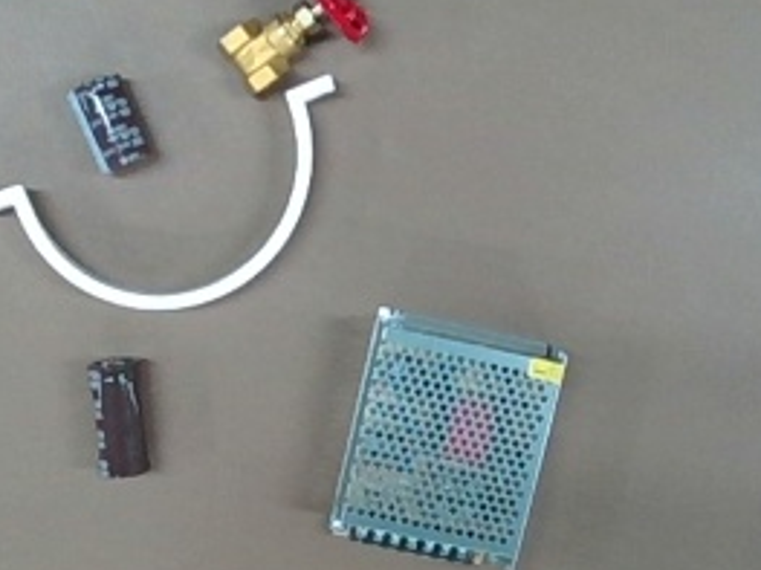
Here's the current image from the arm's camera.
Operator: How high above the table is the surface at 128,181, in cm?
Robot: Its height is 0.0 cm.
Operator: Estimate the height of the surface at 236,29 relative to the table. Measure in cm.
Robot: Its height is 2.3 cm.
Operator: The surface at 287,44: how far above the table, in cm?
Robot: It's 2.5 cm up.
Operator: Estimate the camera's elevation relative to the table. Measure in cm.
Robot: The camera is at 61.8 cm.
